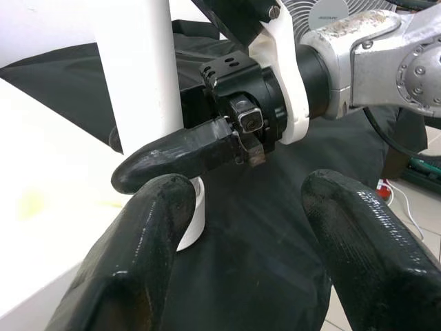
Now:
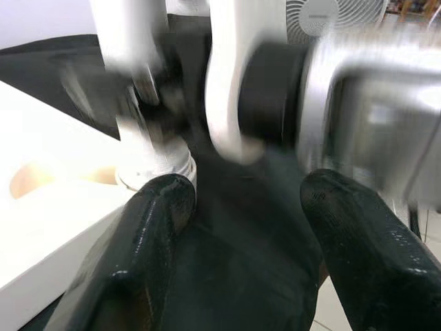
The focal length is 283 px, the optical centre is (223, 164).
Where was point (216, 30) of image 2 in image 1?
moved
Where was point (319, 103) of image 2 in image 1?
moved
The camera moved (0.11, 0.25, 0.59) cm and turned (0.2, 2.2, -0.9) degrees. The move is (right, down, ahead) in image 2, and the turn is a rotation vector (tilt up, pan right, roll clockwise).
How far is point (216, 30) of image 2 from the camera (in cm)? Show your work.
In image 1: it moved, so can't triangulate
Estimated depth ≈ 9.5 cm
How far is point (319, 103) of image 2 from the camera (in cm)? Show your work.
In image 1: it moved, so can't triangulate
Estimated depth ≈ 9.1 cm
